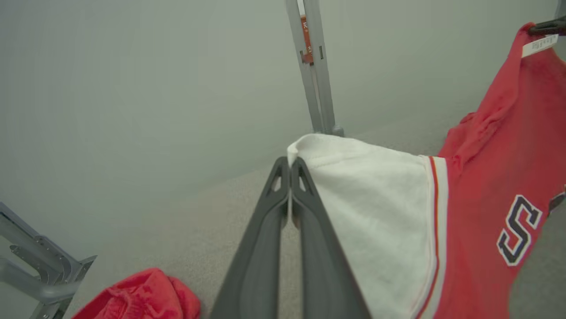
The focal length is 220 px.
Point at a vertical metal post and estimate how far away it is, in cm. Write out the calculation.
Location: (314, 67)
Opposite edges: (300, 70), (327, 64)
Size in pixels = sqrt((327 - 300)^2 + (70 - 64)^2) = 28 px
Real size ≈ 8.1 cm
Distance from the camera = focal length * real size / size in pixels = 220 * 8.1 / 28 = 63.6 cm
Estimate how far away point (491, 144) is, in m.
0.216
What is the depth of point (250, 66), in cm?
59.4
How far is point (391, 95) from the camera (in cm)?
72.5
